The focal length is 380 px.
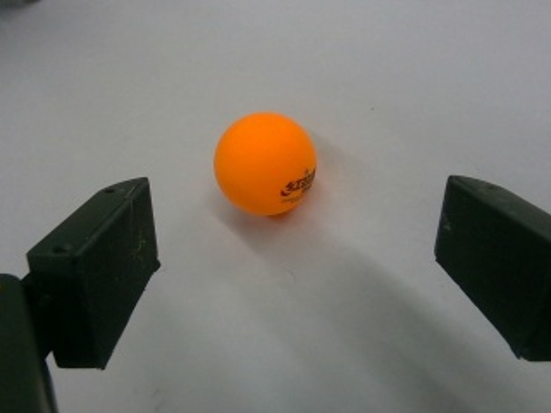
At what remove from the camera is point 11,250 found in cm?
17.9

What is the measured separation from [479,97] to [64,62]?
0.261 meters

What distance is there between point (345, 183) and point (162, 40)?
0.168 m

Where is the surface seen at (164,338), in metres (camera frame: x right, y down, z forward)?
(-0.042, 0.050, 0.140)

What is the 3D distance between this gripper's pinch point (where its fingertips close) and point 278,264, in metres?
0.037

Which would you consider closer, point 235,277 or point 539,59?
point 235,277

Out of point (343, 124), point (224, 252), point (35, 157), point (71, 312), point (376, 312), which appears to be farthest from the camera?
point (35, 157)

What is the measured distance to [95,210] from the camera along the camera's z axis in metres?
0.083

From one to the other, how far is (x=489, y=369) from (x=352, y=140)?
0.101 metres

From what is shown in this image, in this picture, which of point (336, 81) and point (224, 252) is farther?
point (336, 81)

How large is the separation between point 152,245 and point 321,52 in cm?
15.0

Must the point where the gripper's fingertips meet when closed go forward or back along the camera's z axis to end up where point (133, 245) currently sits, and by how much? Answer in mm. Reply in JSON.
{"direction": "back", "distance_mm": 24}

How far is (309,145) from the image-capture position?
138 mm

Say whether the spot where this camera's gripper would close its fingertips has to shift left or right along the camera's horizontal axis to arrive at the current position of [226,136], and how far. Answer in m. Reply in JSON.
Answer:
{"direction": "left", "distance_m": 0.025}

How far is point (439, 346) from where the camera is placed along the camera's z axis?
118mm

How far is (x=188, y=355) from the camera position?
0.134 metres

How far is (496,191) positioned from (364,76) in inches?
4.71

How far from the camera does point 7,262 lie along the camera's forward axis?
0.176 meters

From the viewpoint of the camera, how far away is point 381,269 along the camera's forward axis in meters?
0.135

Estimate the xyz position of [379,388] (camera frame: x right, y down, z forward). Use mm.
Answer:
(32, 56, 116)

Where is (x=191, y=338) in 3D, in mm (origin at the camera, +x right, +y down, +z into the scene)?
(-31, 49, 137)

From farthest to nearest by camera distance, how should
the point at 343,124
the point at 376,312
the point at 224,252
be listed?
the point at 343,124 → the point at 224,252 → the point at 376,312

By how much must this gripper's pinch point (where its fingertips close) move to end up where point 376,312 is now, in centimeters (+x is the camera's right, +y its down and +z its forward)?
(2.7, 3.0, 1.5)

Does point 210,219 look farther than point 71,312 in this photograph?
Yes

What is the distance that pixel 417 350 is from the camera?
4.68 inches

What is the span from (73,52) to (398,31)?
220 millimetres

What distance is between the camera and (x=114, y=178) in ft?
0.619
